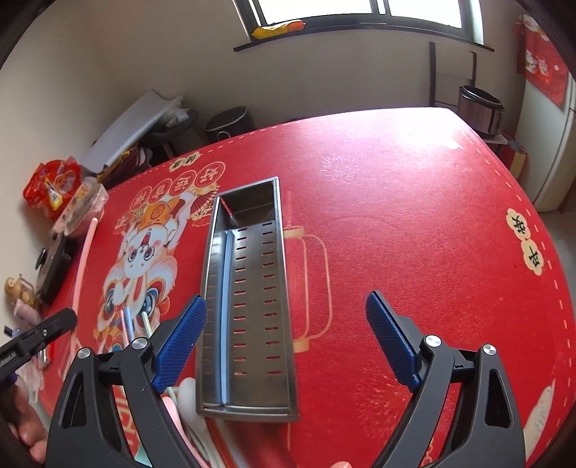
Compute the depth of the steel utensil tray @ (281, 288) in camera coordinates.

The camera is 20 centimeters from the steel utensil tray @ (281, 288).

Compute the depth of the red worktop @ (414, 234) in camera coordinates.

The camera is 24 centimeters from the red worktop @ (414, 234).

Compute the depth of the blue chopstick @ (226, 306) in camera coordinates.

The camera is 25 centimeters from the blue chopstick @ (226, 306).

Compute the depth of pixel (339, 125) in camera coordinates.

The camera is 42 centimeters from pixel (339, 125).

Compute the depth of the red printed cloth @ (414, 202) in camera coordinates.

The camera is 26 centimeters from the red printed cloth @ (414, 202).

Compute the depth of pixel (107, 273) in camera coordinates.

The camera is 36 centimeters from pixel (107, 273).

